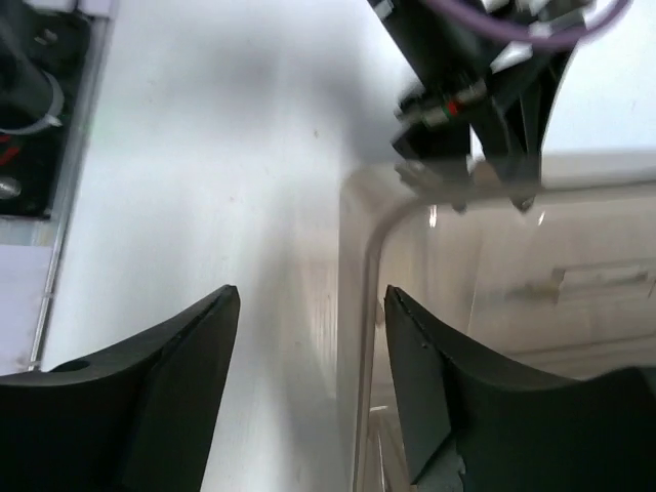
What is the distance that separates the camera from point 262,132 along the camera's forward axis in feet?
1.259

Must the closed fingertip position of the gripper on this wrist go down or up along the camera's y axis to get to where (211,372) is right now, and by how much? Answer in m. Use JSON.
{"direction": "down", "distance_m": 0.019}

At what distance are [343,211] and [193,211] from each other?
5.36 inches

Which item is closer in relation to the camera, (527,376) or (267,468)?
(527,376)

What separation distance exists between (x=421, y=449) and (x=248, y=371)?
0.846ft

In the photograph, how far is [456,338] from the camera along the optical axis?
3.79 inches

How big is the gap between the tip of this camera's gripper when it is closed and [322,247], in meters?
0.216

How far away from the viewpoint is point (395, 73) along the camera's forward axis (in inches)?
16.42

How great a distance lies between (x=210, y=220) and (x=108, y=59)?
191mm

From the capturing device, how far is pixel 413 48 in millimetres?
253

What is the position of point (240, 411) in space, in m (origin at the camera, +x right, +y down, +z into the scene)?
(-0.072, 0.130, 0.325)

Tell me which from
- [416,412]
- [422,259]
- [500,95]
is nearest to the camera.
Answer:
[416,412]

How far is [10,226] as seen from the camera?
13.18 inches

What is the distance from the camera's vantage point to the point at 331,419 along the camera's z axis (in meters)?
0.332

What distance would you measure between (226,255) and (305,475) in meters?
0.193

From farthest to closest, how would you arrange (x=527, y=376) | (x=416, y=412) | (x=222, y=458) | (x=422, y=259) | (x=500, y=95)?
(x=422, y=259) → (x=222, y=458) → (x=500, y=95) → (x=416, y=412) → (x=527, y=376)

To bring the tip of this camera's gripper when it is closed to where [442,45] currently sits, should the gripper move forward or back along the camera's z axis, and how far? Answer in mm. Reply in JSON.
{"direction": "forward", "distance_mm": 91}

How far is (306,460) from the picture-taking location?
0.322 metres

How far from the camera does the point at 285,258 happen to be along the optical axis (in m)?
0.358

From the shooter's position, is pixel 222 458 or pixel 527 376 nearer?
pixel 527 376

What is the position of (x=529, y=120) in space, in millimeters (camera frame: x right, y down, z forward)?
(128, -84, 253)

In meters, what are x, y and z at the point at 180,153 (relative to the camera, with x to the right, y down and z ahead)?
(-0.136, -0.091, 0.369)

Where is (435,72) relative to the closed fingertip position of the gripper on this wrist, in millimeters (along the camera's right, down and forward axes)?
(74, -131, 104)

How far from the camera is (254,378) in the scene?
0.332m

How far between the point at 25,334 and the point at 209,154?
212 mm

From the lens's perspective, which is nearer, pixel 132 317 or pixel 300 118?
pixel 132 317

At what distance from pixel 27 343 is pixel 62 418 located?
0.337 meters
